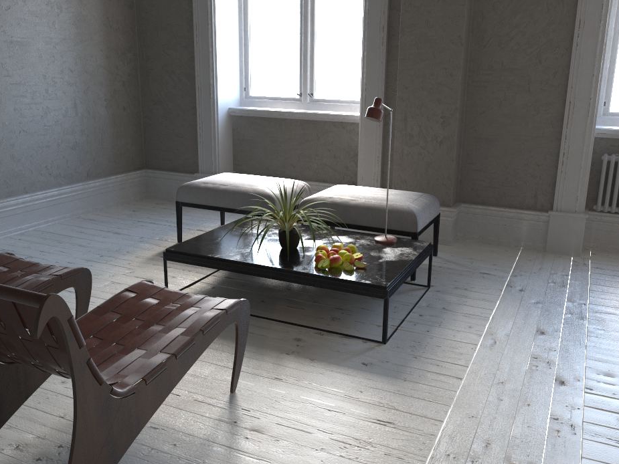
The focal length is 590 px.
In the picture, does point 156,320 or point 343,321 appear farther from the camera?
point 343,321

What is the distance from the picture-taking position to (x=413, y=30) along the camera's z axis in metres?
4.19

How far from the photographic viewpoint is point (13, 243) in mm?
4363

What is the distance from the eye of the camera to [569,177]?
13.5ft

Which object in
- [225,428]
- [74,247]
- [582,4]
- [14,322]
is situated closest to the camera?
[14,322]

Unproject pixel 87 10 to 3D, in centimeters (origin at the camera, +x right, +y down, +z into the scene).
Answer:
(-183, -183, 495)

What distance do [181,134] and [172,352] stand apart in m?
3.80

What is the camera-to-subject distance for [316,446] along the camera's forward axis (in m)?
2.09

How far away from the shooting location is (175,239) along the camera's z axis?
4525mm

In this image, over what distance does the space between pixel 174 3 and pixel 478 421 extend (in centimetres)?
444

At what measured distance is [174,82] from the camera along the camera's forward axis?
5426 mm

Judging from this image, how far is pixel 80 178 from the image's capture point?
5.11m

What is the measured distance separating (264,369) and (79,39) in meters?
3.59

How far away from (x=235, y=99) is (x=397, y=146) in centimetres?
182

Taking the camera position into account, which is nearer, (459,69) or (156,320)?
(156,320)

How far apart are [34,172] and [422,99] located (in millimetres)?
3032

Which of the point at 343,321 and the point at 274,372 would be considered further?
the point at 343,321

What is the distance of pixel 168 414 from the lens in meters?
2.28

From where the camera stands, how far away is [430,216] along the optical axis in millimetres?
3854

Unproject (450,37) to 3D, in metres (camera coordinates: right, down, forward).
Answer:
(0.99, -1.36, 4.09)

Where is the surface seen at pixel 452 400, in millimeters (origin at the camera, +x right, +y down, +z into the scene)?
(572, 678, 2366)

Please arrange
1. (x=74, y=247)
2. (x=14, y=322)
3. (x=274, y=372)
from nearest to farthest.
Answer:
1. (x=14, y=322)
2. (x=274, y=372)
3. (x=74, y=247)

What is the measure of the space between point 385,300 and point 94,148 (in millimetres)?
3447
